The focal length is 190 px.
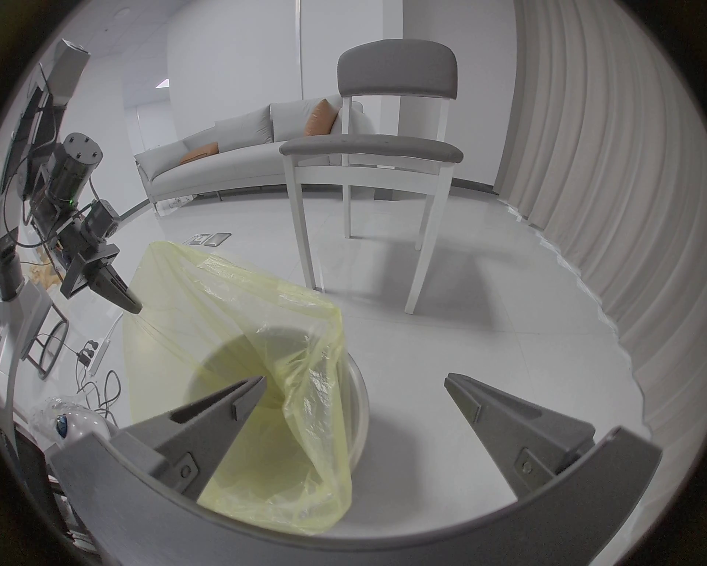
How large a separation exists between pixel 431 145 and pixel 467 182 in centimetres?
199.7

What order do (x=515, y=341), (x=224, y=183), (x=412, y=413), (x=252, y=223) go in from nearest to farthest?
(x=412, y=413)
(x=515, y=341)
(x=252, y=223)
(x=224, y=183)

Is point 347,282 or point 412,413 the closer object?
point 412,413

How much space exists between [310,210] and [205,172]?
3.612ft

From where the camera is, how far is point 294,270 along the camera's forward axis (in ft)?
2.374

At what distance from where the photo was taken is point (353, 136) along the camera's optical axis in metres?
0.306

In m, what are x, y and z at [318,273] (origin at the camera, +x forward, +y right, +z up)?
(0.704, -0.129, 0.036)

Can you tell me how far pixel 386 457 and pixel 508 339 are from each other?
480mm

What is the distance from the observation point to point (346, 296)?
61.8 centimetres

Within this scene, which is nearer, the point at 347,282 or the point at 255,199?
the point at 347,282

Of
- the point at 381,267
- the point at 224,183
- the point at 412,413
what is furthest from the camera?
the point at 224,183

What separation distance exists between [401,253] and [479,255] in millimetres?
391

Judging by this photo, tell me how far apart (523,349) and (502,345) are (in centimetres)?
8.0

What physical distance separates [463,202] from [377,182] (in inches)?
55.82

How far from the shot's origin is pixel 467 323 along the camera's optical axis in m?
0.522

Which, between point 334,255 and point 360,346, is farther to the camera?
point 334,255

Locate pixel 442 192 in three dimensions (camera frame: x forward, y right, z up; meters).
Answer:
(0.319, 0.170, 0.171)

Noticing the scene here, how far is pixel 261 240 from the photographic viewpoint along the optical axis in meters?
0.906

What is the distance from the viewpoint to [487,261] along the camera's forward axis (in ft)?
2.470

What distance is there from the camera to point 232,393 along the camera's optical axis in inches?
2.53

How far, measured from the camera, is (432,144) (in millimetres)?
259

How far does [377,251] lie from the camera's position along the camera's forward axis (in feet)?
2.641

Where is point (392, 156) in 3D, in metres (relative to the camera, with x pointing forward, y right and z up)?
(0.304, 0.073, 0.230)
